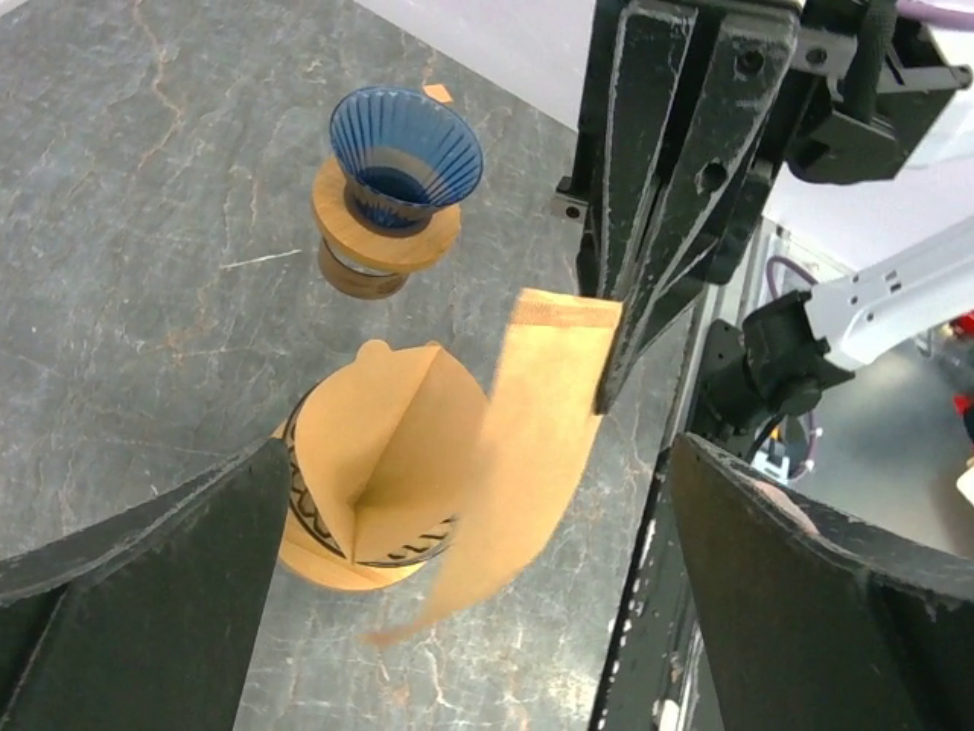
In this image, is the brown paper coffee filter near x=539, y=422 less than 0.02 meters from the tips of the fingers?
no
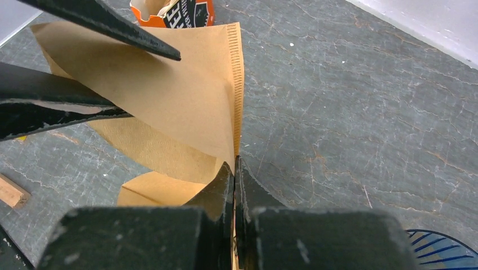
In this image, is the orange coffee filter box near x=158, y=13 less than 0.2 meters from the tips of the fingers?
no
